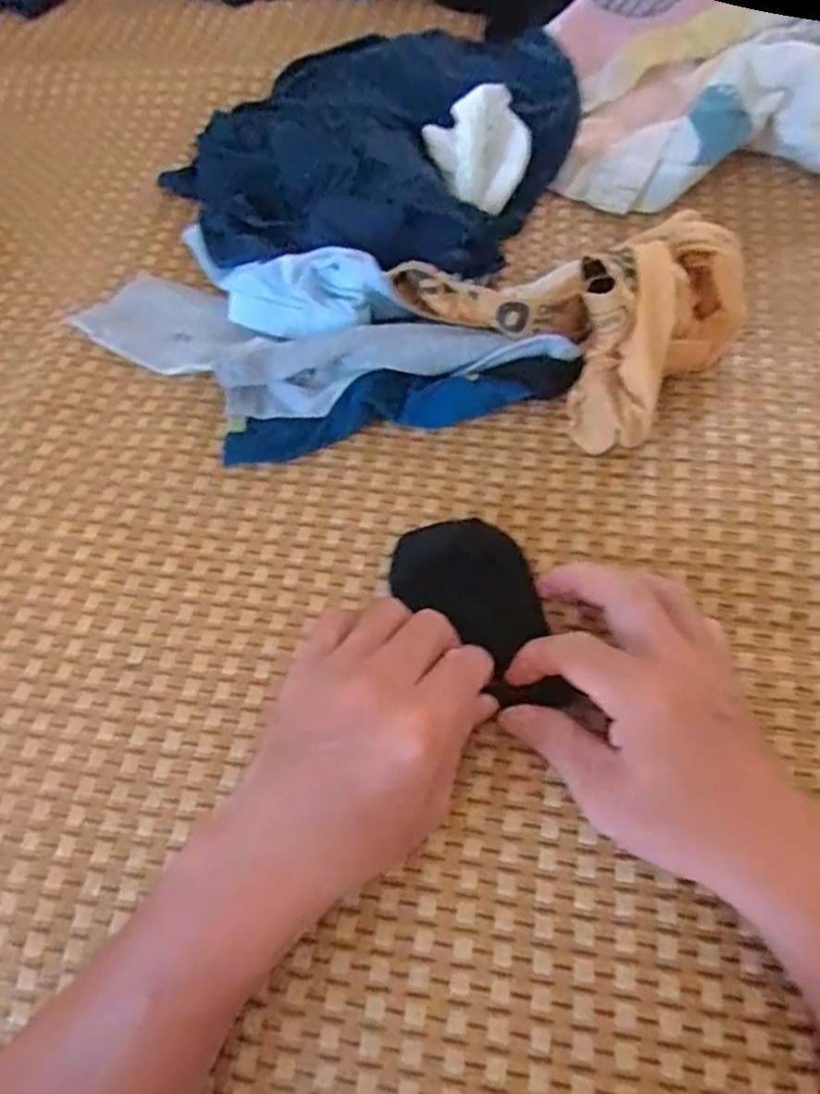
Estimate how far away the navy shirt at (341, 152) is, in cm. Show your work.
Edges: (160, 176), (560, 168)
Physical size ≈ 32.7 cm
Apparent size = √((560 − 160)² + (176 − 168)²) = 400 px
Focal length ≈ 710 px
Depth = focal length × physical size ÷ apparent size = 710 × 32.7 ÷ 400 = 58.0 cm
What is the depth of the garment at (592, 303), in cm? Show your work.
Edges: (398, 298), (735, 235)
Physical size ≈ 22.7 cm
Apparent size = √((735 − 398)² + (298 − 235)²) = 343 px
Depth = focal length × physical size ÷ apparent size = 710 × 22.7 ÷ 343 = 47.0 cm
